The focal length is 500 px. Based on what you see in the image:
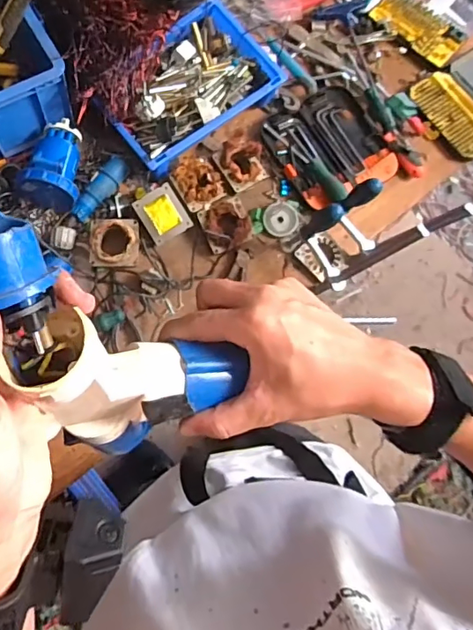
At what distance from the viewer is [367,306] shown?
5.684 feet

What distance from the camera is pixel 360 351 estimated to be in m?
0.337

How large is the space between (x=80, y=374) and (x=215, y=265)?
25.40 inches

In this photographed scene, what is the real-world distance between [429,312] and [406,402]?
1.565 m

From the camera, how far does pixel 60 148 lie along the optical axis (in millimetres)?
767

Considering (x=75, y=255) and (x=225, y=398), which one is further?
(x=75, y=255)

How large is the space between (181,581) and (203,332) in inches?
7.93

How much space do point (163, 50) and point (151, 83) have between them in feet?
0.243

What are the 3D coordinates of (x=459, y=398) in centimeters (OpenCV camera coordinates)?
(13.0, 4.5, 33.8)

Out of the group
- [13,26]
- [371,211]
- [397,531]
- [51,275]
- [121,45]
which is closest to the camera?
[51,275]

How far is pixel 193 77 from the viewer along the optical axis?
32.79 inches

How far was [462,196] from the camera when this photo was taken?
1.954 metres

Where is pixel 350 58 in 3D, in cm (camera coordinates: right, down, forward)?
(23.7, -53.6, 99.4)

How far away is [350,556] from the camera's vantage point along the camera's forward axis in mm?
395

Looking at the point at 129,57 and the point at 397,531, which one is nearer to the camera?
the point at 397,531

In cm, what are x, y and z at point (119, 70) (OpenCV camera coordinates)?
(-20.3, -42.8, 78.7)

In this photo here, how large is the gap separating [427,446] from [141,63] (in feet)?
2.423

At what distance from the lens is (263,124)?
0.934 meters

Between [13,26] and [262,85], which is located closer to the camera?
[13,26]

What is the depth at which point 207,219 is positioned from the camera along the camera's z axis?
2.808 ft

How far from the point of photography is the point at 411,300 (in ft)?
5.845

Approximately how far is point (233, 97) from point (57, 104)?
0.318 meters

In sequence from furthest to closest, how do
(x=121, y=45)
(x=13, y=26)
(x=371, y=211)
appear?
(x=371, y=211) > (x=121, y=45) > (x=13, y=26)
